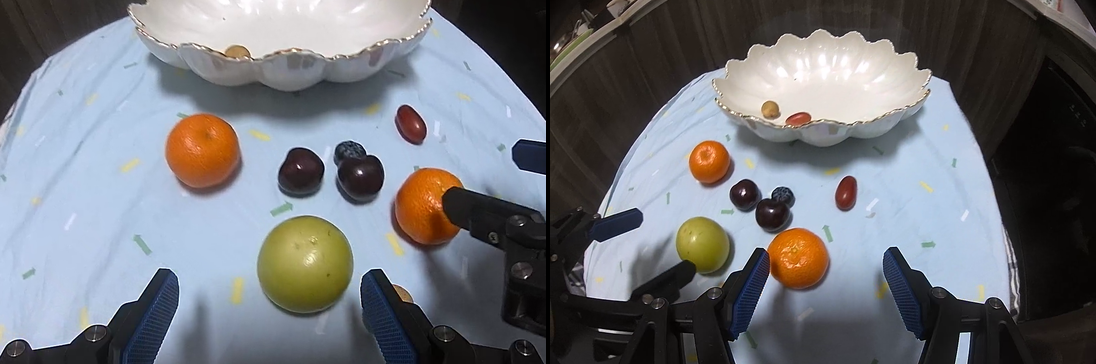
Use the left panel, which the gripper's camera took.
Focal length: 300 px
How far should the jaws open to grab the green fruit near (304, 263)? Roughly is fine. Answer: 5 cm.
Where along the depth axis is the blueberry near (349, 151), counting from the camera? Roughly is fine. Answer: 19 cm.
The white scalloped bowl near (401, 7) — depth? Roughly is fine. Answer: 24 cm.
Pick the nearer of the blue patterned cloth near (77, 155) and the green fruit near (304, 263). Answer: The green fruit.
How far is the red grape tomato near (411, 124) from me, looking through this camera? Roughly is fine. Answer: 20 cm.
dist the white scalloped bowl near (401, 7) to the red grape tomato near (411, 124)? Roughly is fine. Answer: 15 cm.
